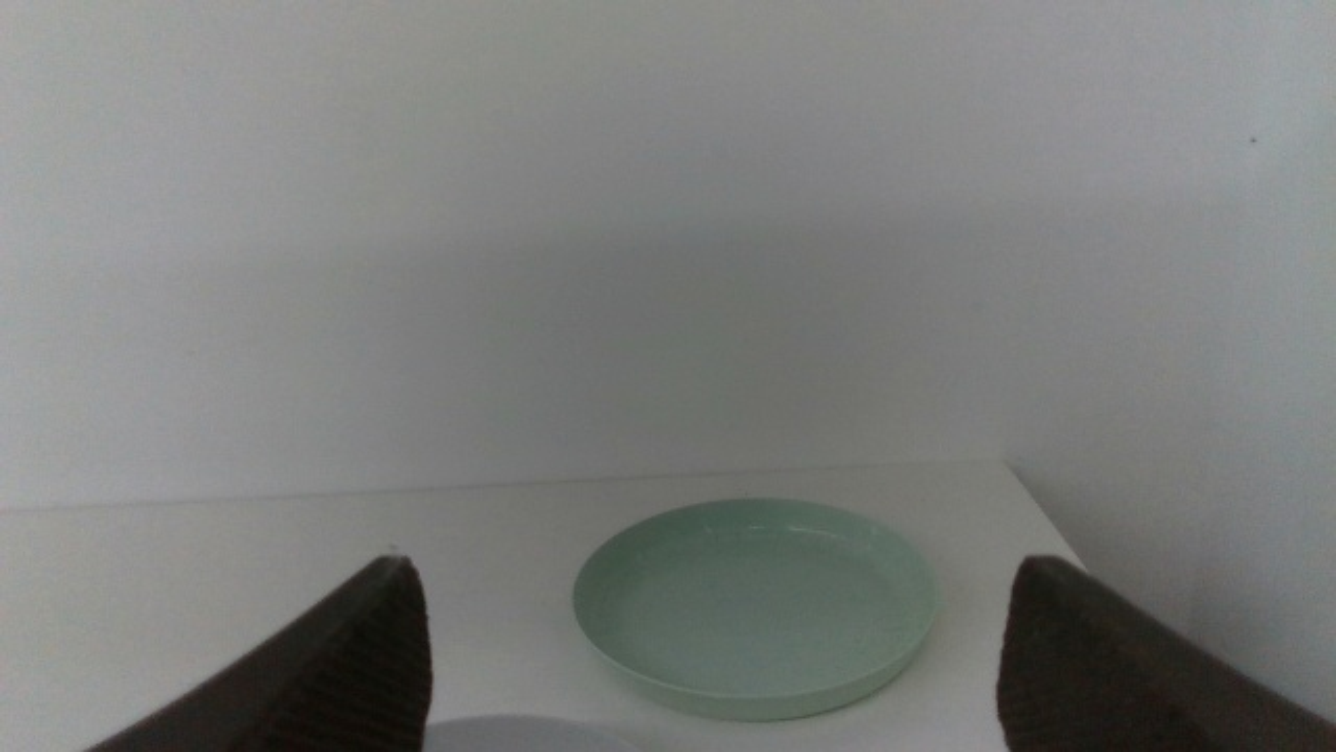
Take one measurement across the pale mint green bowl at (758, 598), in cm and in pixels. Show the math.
Real size ≈ 18.1 cm
Opposite edges: (575, 609), (934, 609)
Size in pixels = 934 - 575 = 359 px
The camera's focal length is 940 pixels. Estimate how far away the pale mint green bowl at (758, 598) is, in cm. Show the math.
Distance from the camera = focal length * real size / size in pixels = 940 * 18.1 / 359 = 47.4 cm
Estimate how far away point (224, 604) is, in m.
0.513
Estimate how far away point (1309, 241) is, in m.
0.537
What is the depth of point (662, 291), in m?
0.612
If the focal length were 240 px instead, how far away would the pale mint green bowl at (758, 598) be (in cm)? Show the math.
Distance from the camera = focal length * real size / size in pixels = 240 * 18.1 / 359 = 12.1 cm
